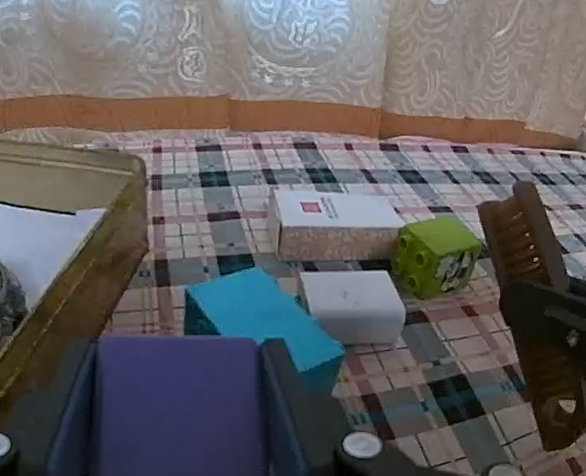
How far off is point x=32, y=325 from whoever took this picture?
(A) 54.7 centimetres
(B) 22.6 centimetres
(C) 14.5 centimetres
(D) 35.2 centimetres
(C)
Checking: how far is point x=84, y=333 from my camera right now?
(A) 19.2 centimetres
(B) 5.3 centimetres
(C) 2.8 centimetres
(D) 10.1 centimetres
(A)
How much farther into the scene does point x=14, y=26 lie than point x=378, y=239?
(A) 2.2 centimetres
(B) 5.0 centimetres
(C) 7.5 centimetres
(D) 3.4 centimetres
(B)
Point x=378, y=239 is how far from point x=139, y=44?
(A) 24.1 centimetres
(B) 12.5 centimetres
(A)
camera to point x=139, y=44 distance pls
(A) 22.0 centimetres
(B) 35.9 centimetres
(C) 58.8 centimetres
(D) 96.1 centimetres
(B)
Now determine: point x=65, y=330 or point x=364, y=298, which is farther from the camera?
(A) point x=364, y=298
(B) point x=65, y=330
(A)
